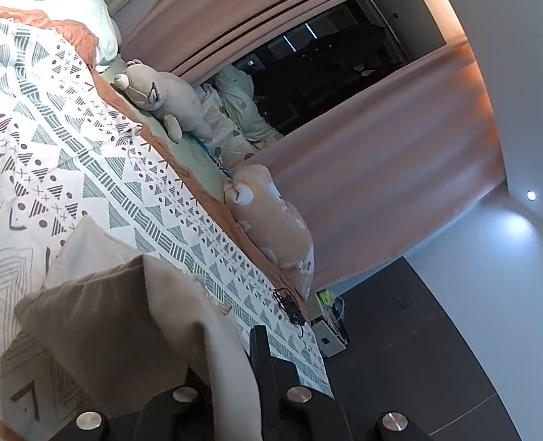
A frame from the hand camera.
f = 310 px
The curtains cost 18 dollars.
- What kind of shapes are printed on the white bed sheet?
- The sheet is printed with triangles and other small geometric shapes.
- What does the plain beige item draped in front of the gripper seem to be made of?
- It seems to be made of soft fabric.
- Give me the range from the camera to the pink pillow at (276, 226). Give it in metres.
- It's 1.38 meters away.
- Along the viewing direction, how far away is the point at (241, 385), in metres?
- 0.07 meters.
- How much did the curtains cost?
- 18 dollars
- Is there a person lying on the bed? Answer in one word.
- No
- Measure how far the point at (18, 79) and the curtains at (382, 150) are from each other. Give it in metres.
- Roughly 1.86 meters.
